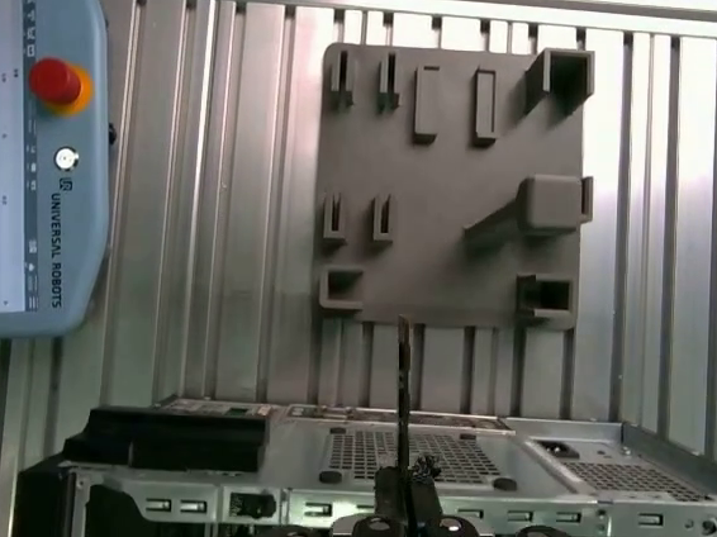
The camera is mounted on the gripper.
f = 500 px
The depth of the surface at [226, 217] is 39.6 centimetres.
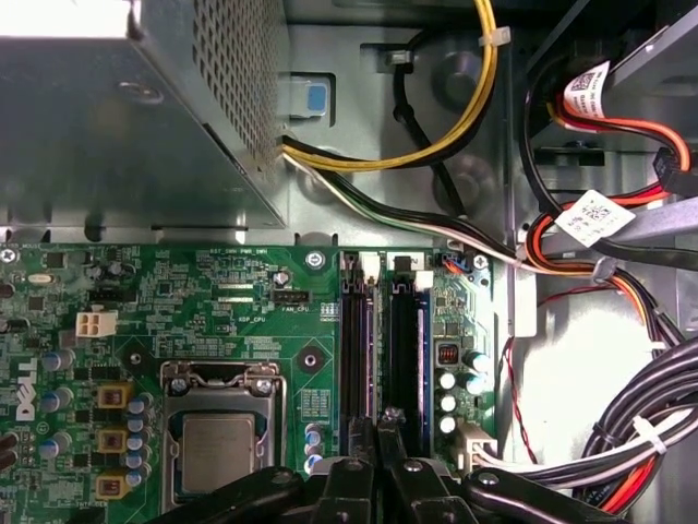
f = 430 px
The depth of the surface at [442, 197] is 20.3 centimetres.
